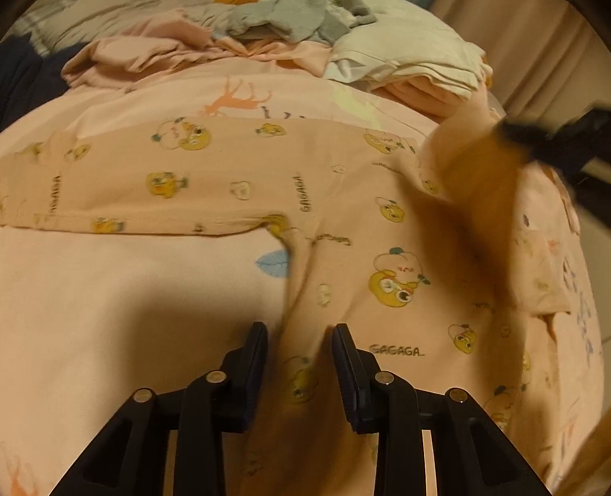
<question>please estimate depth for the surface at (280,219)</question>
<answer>Around 14.9 centimetres.</answer>
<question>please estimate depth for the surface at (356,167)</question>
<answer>Around 20.2 centimetres.</answer>
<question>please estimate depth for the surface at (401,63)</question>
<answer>Around 26.5 centimetres.</answer>
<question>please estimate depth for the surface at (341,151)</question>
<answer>Around 20.8 centimetres.</answer>
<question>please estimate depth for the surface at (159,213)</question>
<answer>Around 13.0 centimetres.</answer>
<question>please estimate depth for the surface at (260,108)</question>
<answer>Around 22.5 centimetres.</answer>
